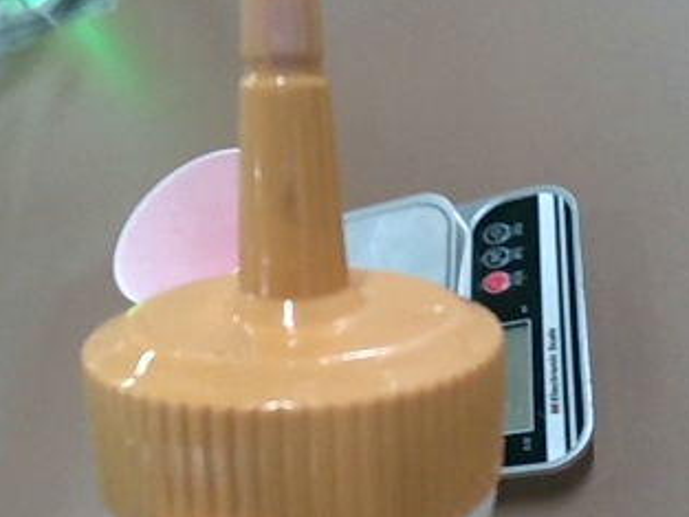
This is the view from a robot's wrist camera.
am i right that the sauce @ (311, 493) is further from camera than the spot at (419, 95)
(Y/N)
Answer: N
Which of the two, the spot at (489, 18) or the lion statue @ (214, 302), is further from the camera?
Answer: no lion statue in this image
